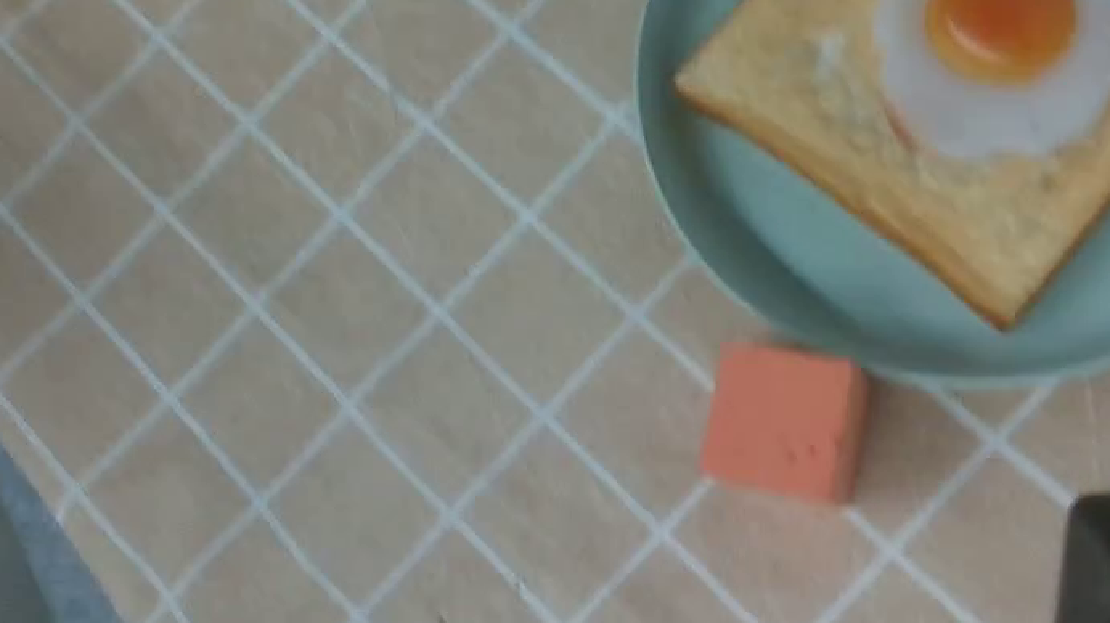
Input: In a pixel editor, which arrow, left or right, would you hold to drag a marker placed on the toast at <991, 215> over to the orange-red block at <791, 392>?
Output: Left.
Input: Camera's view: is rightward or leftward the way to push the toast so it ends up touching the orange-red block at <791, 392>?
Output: Leftward.
